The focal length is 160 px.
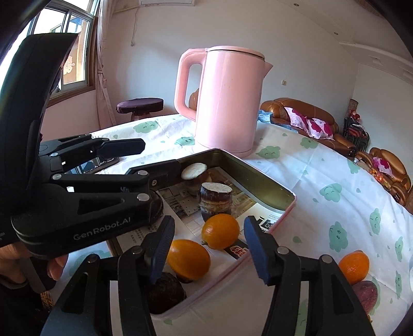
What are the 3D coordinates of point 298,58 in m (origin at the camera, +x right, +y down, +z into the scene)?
(1.640, -2.187, 1.919)

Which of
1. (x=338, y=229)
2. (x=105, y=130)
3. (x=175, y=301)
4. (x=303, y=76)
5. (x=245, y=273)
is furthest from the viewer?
(x=303, y=76)

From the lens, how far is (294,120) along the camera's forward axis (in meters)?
1.97

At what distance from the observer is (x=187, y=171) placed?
209 millimetres

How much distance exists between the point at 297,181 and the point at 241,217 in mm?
163

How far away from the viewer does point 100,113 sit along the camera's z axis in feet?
5.30

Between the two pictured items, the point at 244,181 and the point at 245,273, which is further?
the point at 244,181

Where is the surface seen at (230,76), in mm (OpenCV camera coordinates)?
(40, -181, 239)

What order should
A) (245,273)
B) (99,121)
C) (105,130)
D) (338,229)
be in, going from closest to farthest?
(245,273)
(338,229)
(105,130)
(99,121)

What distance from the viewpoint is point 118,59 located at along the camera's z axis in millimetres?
1511

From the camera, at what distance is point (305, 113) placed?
7.400 feet

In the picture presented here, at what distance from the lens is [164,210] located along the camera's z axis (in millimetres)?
192

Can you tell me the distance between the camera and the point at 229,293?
0.12 metres

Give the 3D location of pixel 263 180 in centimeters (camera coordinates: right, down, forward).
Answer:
(7.5, 0.3, 20.8)

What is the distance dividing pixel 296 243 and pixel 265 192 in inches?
3.27

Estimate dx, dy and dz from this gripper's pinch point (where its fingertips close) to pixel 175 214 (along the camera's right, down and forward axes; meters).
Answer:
(-0.042, 0.008, 0.061)

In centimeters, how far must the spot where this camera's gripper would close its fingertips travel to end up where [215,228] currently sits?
2.1

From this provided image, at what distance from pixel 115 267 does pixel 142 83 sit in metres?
2.44

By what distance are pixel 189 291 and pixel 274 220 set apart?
5.28 inches

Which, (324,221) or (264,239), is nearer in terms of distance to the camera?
(264,239)

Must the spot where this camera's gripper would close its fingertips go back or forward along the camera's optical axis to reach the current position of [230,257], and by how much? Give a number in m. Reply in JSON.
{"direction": "forward", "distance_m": 0.019}

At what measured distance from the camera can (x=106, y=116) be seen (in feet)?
5.62

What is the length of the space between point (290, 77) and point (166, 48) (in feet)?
6.98

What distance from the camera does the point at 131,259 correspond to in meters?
0.06

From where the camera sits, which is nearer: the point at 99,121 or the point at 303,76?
the point at 99,121

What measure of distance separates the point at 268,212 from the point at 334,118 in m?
4.18

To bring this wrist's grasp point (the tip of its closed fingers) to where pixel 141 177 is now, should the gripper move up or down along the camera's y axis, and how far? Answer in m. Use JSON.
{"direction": "up", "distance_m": 0.037}
